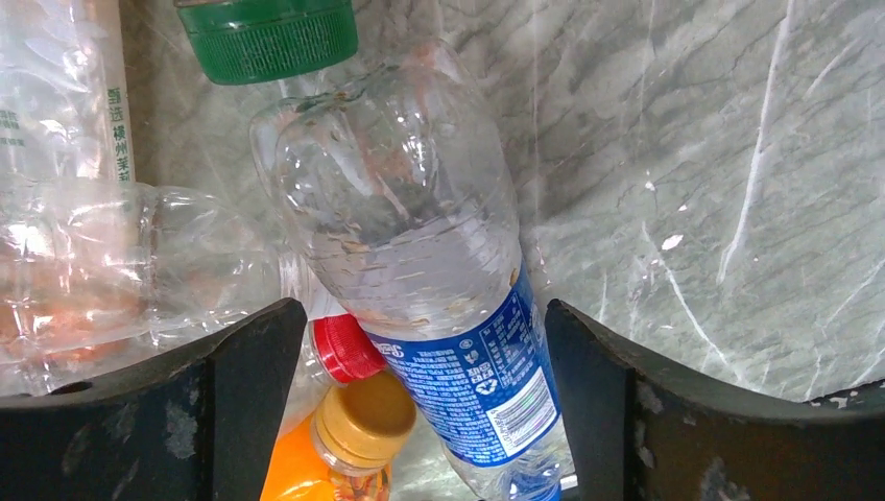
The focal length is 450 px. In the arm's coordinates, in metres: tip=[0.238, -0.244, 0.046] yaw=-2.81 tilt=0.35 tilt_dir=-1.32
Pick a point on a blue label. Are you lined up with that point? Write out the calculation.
Blue label: at (472, 378)
Spot straight below the gripper: (422, 306)
Error right in the image ≈ 0.016 m
Error up in the image ≈ -0.013 m
Image right, in the arm's axes = (cos(yaw), sin(yaw)) = (cos(-2.81), sin(-2.81)) = (-0.946, -0.326)
Image up, in the arm's axes = (-sin(yaw), cos(yaw)) = (0.326, -0.946)
Move = error right × image right + error up × image up = 0.016 × (-0.946, -0.326) + (-0.013) × (0.326, -0.946) = (-0.019, 0.007) m
Goal = tip + move = (0.238, -0.244) + (-0.019, 0.007) = (0.219, -0.237) m
Distance to move = √((-0.019)² + 0.007²) = 0.02025 m
Lined up (within 0.02 m)? 0.02025 ≥ 0.02, so no
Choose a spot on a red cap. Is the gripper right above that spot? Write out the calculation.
Red cap: at (345, 348)
Spot straight below the gripper: (422, 306)
Error right in the image ≈ -0.029 m
Error up in the image ≈ -0.029 m
Image right, in the arm's axes = (cos(yaw), sin(yaw)) = (cos(-2.81), sin(-2.81)) = (-0.946, -0.326)
Image up, in the arm's axes = (-sin(yaw), cos(yaw)) = (0.326, -0.946)
Move = error right × image right + error up × image up = -0.029 × (-0.946, -0.326) + (-0.029) × (0.326, -0.946) = (0.018, 0.037) m
Goal = tip + move = (0.238, -0.244) + (0.018, 0.037) = (0.256, -0.207) m
Distance to move = √(0.018² + 0.037²) = 0.041 m
Lined up (within 0.02 m)? 0.041 ≥ 0.02, so no
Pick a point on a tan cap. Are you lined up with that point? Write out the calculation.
Tan cap: at (359, 419)
Spot straight below the gripper: (422, 306)
Error right in the image ≈ -0.025 m
Error up in the image ≈ -0.058 m
Image right, in the arm's axes = (cos(yaw), sin(yaw)) = (cos(-2.81), sin(-2.81)) = (-0.946, -0.326)
Image up, in the arm's axes = (-sin(yaw), cos(yaw)) = (0.326, -0.946)
Move = error right × image right + error up × image up = -0.025 × (-0.946, -0.326) + (-0.058) × (0.326, -0.946) = (0.005, 0.063) m
Goal = tip + move = (0.238, -0.244) + (0.005, 0.063) = (0.243, -0.181) m
Distance to move = √(0.005² + 0.063²) = 0.063 m
Lined up (within 0.02 m)? 0.063 ≥ 0.02, so no
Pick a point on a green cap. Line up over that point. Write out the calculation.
Green cap: at (270, 36)
Spot straight below the gripper: (422, 306)
Error right in the image ≈ -0.033 m
Error up in the image ≈ 0.081 m
Image right, in the arm's axes = (cos(yaw), sin(yaw)) = (cos(-2.81), sin(-2.81)) = (-0.946, -0.326)
Image up, in the arm's axes = (-sin(yaw), cos(yaw)) = (0.326, -0.946)
Move = error right × image right + error up × image up = -0.033 × (-0.946, -0.326) + 0.081 × (0.326, -0.946) = (0.058, -0.066) m
Goal = tip + move = (0.238, -0.244) + (0.058, -0.066) = (0.296, -0.310) m
Distance to move = √(0.058² + (-0.066)²) = 0.088 m
Lined up before moving (within 0.02 m)? 0.088 ≥ 0.02, so no
